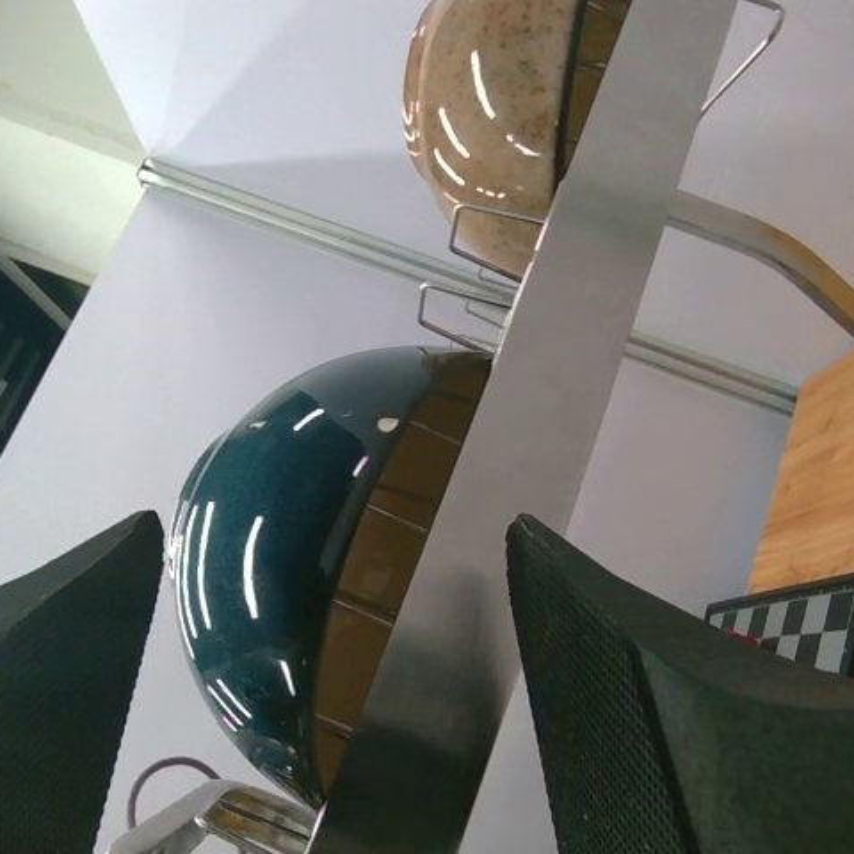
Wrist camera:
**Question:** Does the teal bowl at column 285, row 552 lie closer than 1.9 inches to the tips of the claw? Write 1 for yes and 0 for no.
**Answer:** 1

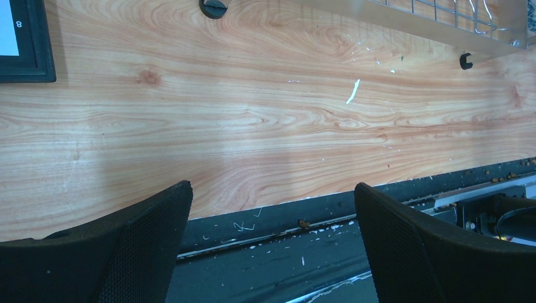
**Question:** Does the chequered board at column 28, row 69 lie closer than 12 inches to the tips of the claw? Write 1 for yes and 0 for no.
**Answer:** 1

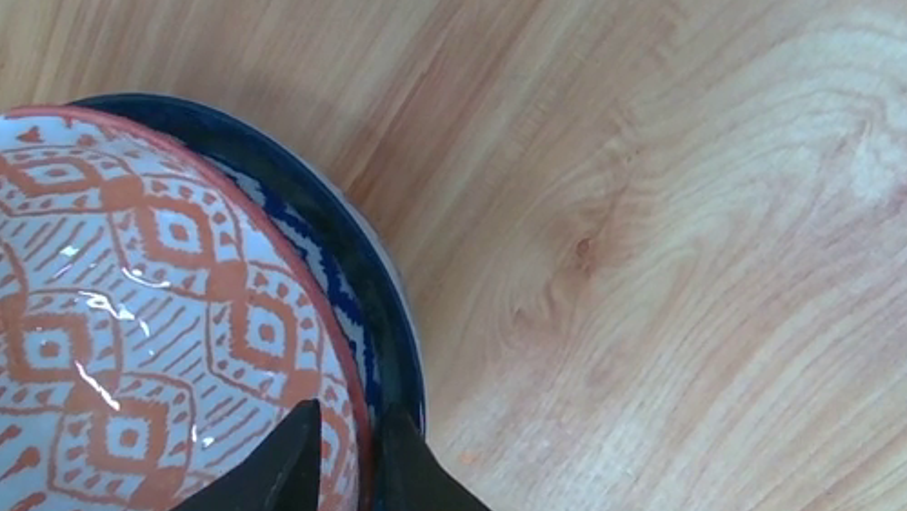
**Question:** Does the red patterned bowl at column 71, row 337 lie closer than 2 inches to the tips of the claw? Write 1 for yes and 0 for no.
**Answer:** 0

